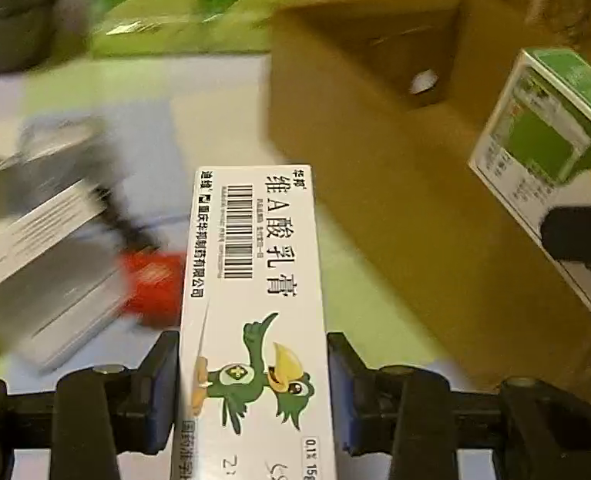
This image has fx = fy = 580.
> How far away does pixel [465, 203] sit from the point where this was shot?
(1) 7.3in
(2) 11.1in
(2)
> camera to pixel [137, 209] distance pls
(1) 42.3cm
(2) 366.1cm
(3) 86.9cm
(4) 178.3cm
(1)
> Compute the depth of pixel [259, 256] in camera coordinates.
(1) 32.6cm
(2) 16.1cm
(2)
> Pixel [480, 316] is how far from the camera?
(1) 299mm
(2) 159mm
(1)
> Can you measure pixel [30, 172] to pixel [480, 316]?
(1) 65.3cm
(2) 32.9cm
(2)
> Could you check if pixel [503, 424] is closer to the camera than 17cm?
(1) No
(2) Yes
(2)
